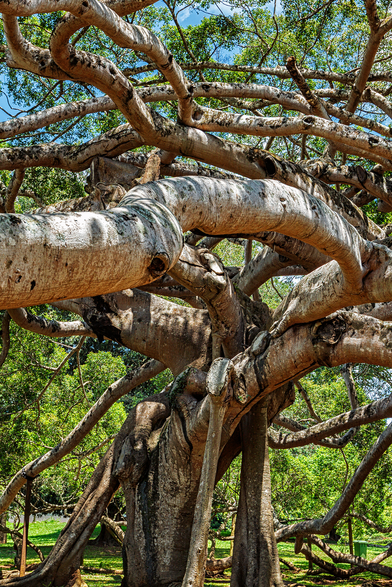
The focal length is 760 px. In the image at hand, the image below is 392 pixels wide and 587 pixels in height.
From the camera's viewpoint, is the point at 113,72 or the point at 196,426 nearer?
the point at 113,72

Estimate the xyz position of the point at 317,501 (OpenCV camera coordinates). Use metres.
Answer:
(2.89, 4.95, 17.81)

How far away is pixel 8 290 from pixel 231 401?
460cm

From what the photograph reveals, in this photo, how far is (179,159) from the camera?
12.6 m

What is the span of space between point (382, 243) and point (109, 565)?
9.58 meters

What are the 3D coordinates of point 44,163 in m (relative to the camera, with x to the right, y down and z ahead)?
(-1.48, -1.26, 7.44)

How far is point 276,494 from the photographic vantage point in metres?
17.0

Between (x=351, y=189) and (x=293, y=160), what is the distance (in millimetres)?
2484

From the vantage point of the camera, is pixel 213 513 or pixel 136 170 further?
pixel 213 513

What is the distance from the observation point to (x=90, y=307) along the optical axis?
845cm

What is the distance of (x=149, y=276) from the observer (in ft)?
9.53

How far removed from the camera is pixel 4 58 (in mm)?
8172

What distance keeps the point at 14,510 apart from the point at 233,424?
10.3 m

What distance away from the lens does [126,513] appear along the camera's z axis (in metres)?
8.59

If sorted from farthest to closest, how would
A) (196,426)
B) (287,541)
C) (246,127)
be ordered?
(287,541)
(196,426)
(246,127)

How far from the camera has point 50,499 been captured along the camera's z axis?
1004 inches

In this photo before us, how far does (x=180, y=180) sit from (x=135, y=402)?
17381mm

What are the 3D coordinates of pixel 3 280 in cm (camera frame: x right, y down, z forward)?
(-62, -4, 242)

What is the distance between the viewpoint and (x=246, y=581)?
7.43m

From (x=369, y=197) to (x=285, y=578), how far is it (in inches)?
248

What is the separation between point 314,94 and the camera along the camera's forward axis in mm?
7799

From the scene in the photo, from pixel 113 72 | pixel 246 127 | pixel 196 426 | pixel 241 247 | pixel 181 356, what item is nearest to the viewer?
pixel 113 72

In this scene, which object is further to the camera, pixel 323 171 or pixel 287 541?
pixel 287 541
